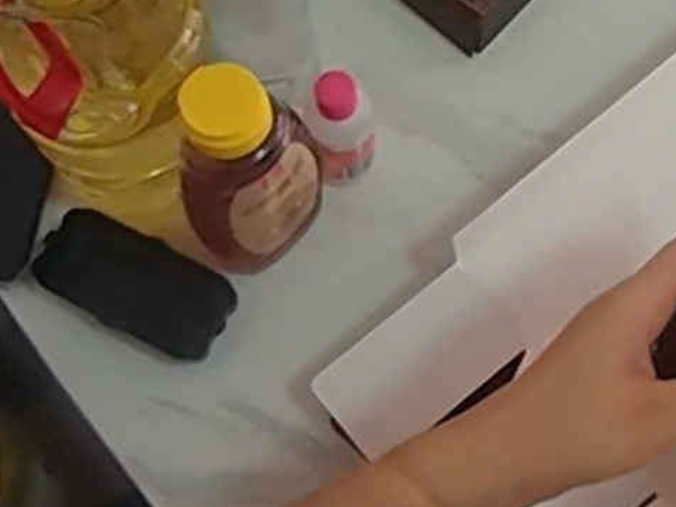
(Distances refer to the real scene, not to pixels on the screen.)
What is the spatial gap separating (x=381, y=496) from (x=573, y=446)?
0.252 ft

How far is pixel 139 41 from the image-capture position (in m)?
0.48

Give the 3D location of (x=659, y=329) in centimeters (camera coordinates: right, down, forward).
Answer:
(12.6, 3.0, 38.4)

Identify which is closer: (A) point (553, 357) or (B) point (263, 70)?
(A) point (553, 357)

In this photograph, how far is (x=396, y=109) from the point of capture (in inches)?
24.06

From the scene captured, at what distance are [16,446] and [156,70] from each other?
33.8 centimetres

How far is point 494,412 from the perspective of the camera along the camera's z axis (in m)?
0.39

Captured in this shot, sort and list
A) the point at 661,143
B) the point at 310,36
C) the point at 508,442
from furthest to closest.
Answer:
1. the point at 310,36
2. the point at 661,143
3. the point at 508,442

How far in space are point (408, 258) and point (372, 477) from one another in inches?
7.99

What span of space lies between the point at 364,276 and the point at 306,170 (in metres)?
0.09

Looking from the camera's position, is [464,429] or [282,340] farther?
[282,340]

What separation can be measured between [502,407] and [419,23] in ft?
1.04

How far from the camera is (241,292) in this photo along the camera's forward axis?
578 mm

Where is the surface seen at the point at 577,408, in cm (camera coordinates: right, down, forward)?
(9.1, 5.9, 37.5)

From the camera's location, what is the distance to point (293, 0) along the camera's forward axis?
0.56 metres

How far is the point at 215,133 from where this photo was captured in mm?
455

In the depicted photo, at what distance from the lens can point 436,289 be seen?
1.739 ft

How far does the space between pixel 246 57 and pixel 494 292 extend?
0.20 metres

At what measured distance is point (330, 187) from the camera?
591 millimetres

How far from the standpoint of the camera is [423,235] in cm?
58.7

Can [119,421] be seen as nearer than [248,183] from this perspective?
No

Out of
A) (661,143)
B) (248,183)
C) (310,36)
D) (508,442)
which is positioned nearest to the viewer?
(508,442)

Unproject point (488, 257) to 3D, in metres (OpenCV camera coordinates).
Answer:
(0.080, 0.002, 0.531)
